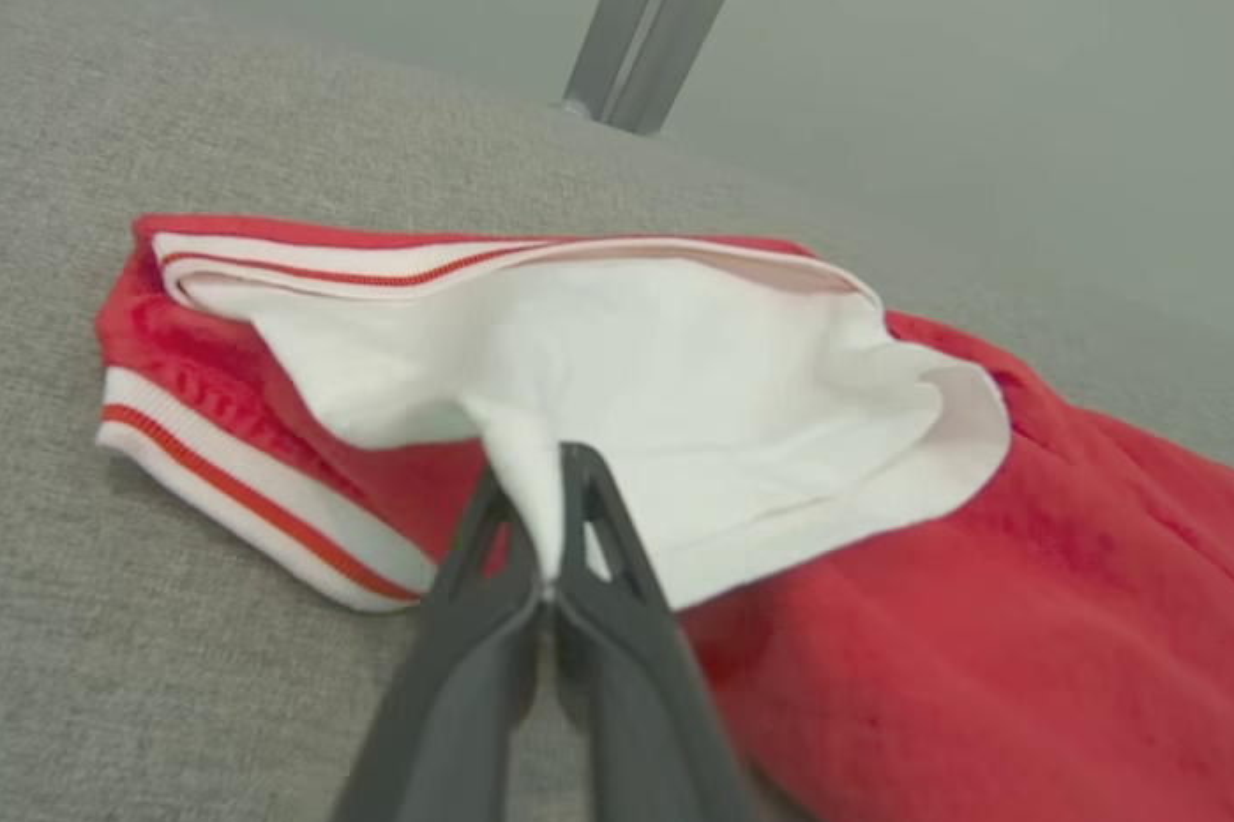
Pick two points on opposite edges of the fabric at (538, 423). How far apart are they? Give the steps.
Actual size ≈ 15.6 cm
Endpoints: (106, 405), (1007, 444)
Size in pixels = √((1007 − 106)² + (444 − 405)²) = 902 px
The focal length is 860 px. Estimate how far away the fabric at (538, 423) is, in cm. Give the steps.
Distance from the camera = focal length × actual size / size in pixels = 860 × 15.6 / 902 = 14.9 cm
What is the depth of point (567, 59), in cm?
60.4
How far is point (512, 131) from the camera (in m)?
0.288
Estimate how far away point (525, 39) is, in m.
0.594
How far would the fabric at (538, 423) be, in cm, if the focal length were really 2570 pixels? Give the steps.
Distance from the camera = focal length × actual size / size in pixels = 2570 × 15.6 / 902 = 44.4 cm
